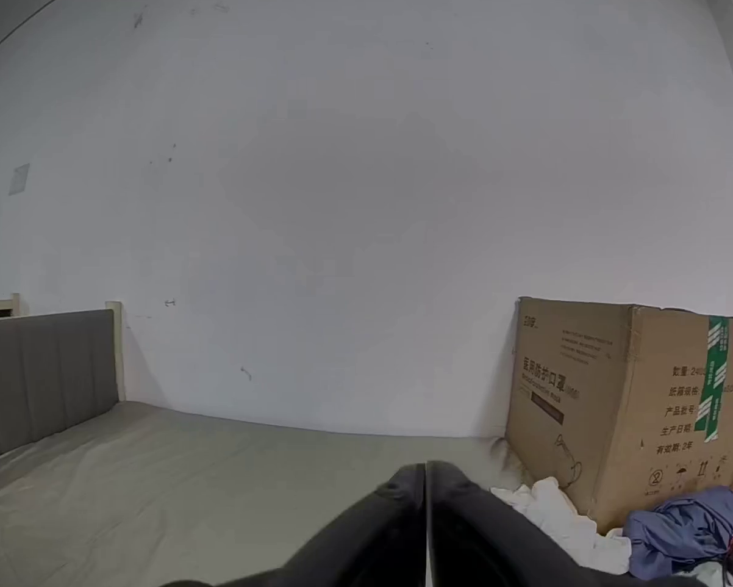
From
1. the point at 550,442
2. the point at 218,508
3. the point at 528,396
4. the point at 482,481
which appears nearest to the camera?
the point at 218,508

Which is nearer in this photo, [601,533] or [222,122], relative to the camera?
[601,533]

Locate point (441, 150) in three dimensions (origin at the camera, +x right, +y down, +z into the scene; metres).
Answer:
(0.241, -0.496, 1.113)

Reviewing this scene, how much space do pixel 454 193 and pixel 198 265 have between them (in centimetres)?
93.5

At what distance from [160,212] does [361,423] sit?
1.096 m

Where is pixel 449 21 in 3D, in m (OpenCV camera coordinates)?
(0.274, -1.118, 1.110)

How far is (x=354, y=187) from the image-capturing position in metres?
1.139

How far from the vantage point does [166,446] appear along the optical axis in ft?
2.844

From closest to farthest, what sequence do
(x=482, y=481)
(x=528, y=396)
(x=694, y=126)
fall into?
1. (x=482, y=481)
2. (x=528, y=396)
3. (x=694, y=126)

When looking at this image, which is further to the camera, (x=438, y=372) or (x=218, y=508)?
(x=438, y=372)

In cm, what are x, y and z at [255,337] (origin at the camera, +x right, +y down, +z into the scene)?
(-38.8, 14.5, 116.8)

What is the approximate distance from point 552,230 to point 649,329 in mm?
686

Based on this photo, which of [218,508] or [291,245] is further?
[291,245]

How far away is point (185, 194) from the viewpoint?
1198 mm

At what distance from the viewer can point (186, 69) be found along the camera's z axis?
3.967 ft

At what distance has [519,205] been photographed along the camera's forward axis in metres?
1.088

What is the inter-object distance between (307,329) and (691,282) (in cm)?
155.5

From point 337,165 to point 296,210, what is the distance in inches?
8.01

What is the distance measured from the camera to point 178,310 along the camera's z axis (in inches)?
47.16

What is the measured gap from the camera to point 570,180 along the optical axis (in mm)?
1067

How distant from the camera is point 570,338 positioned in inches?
27.90

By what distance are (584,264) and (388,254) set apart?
701mm

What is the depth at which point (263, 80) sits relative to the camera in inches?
46.25
